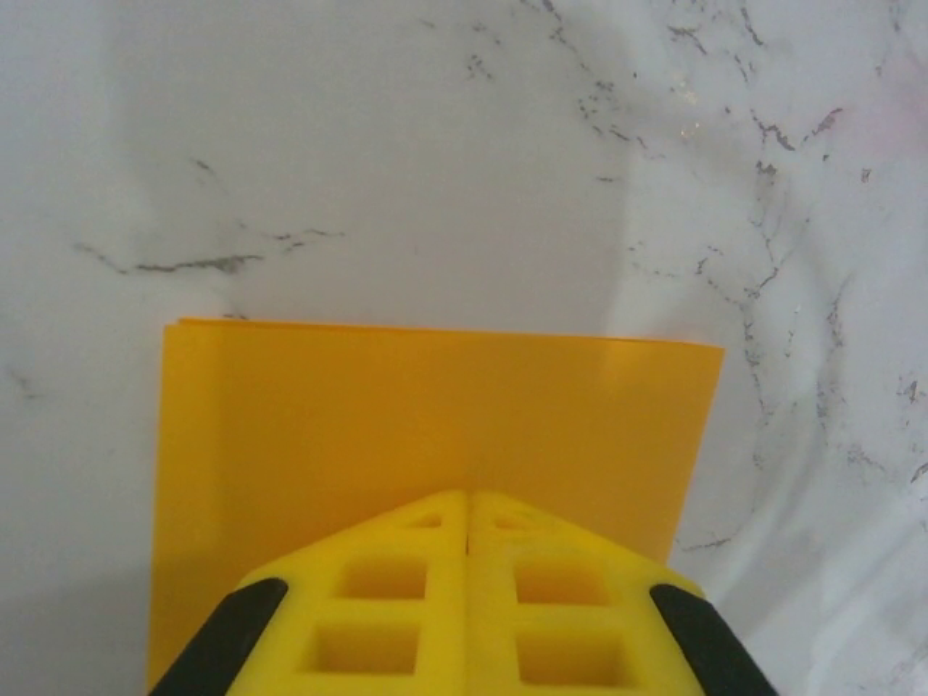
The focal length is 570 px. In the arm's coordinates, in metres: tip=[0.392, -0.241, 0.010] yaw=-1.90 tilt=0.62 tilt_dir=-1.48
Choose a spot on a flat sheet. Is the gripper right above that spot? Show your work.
Flat sheet: at (437, 408)
Spot straight below the gripper: (467, 522)
Gap right in the picture ≈ -0.006 m
Gap up in the picture ≈ 0.022 m
Picture right, in the arm's axes = (cos(yaw), sin(yaw)) = (cos(-1.90), sin(-1.90)) = (-0.323, -0.946)
Picture up, in the arm's axes = (-sin(yaw), cos(yaw)) = (0.946, -0.323)
Move = gap right * picture right + gap up * picture up = -0.006 * (-0.323, -0.946) + 0.022 * (0.946, -0.323) = (0.023, -0.001) m
Goal = tip + move = (0.392, -0.241) + (0.023, -0.001) = (0.415, -0.242) m
Distance to move = sqrt(0.023^2 + (-0.001)^2) = 0.023 m
Lined up (within 0.02 m)? 0.023 >= 0.02, so no
